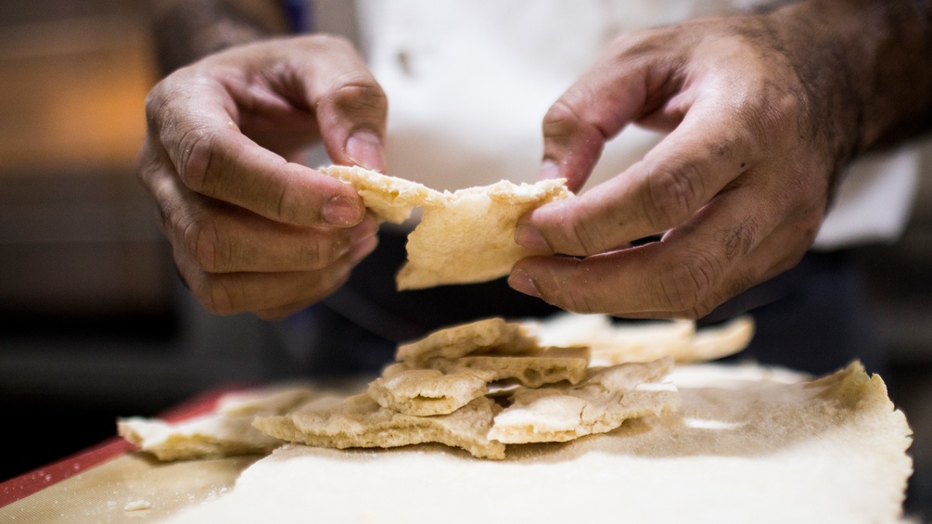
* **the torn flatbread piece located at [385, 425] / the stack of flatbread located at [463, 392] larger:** stack of flatbread
